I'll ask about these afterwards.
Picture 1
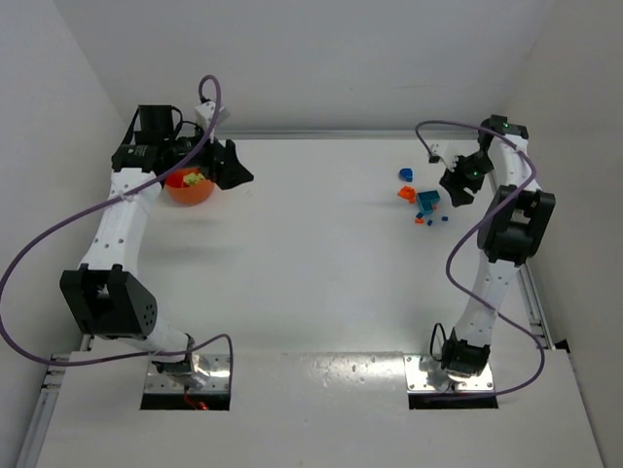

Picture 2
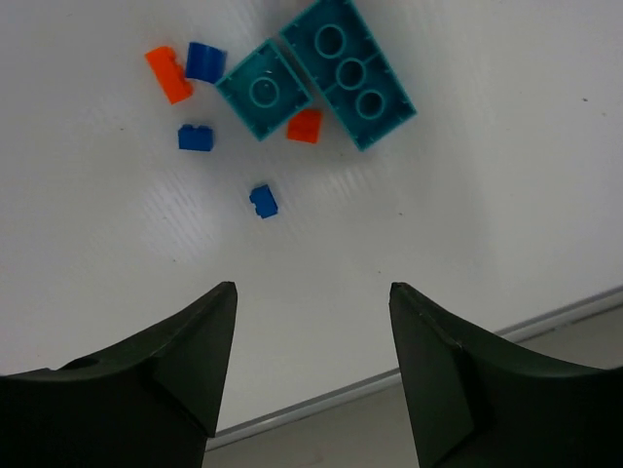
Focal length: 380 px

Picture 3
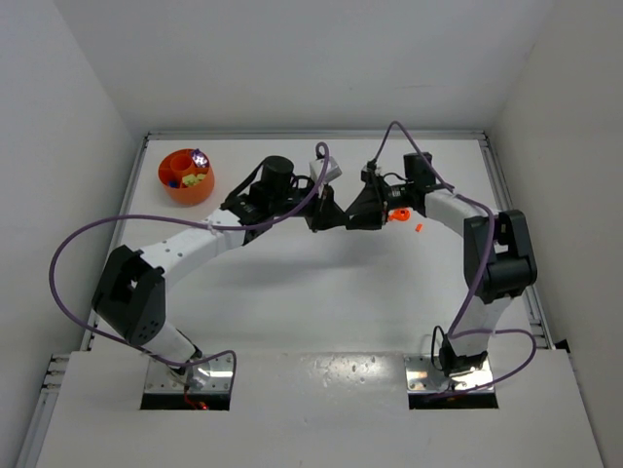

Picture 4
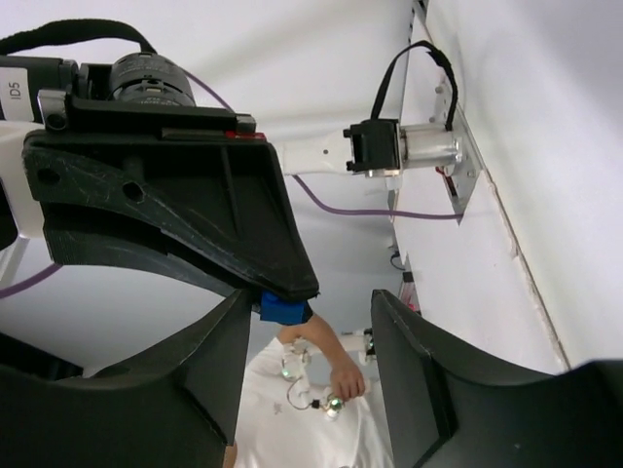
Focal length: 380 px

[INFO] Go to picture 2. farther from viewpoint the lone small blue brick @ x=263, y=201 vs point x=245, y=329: Point x=245, y=329
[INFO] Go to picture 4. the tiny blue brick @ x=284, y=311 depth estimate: 14.7 cm
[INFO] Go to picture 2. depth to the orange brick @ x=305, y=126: 19.6 cm
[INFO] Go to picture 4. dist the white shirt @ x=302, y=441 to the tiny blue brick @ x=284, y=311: 99.6 cm
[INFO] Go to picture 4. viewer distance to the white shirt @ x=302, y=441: 100.5 cm
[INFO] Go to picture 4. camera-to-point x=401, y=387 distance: 10.0 cm
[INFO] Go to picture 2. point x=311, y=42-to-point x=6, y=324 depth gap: 8.8 cm
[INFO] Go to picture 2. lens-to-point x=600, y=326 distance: 27.9 cm
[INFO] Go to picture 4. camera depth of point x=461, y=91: 55.1 cm
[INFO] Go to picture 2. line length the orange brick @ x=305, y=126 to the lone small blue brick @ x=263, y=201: 4.6 cm
